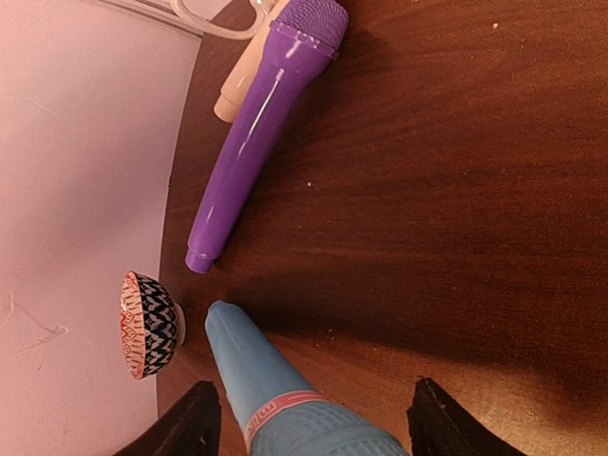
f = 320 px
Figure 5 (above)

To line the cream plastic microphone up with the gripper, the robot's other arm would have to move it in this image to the right.
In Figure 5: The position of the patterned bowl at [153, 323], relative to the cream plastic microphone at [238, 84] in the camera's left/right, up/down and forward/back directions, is 85mm left, 204mm down and 22mm forward.
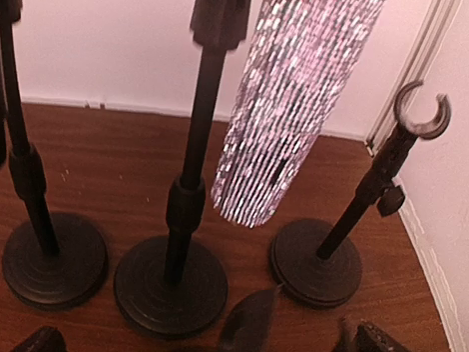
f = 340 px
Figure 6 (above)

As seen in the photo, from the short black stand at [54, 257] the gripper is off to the right.
